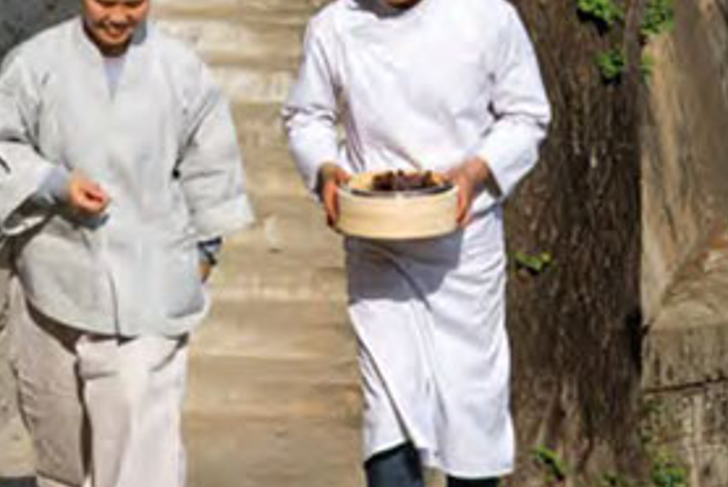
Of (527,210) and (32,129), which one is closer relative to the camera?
(32,129)

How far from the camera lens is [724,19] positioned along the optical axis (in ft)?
55.0

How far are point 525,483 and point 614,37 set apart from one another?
5.70 ft

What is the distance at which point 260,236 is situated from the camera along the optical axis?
42.2 feet

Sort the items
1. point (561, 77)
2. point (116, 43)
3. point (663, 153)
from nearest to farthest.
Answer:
point (116, 43) < point (561, 77) < point (663, 153)

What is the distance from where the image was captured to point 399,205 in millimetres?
7618

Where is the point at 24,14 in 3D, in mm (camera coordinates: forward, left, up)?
(11555, 1186, 801)

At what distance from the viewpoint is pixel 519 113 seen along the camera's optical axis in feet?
26.3

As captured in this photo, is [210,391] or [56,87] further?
[210,391]

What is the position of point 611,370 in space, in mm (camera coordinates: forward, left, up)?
(12060, -897, -461)

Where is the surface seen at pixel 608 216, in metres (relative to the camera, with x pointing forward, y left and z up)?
(11.76, -0.87, 0.10)

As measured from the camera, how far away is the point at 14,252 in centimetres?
810

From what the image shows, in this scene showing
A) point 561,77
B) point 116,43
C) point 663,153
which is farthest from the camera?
point 663,153

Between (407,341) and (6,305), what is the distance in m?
3.80

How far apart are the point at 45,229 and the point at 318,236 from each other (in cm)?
491

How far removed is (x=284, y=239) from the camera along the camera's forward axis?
42.1 feet

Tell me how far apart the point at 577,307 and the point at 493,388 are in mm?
3790

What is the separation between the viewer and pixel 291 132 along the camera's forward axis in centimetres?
808

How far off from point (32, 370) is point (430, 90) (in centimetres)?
121

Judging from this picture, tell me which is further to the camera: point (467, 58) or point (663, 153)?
point (663, 153)

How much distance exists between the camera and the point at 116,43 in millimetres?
7863

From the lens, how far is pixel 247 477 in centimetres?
1109

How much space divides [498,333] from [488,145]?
0.52 metres
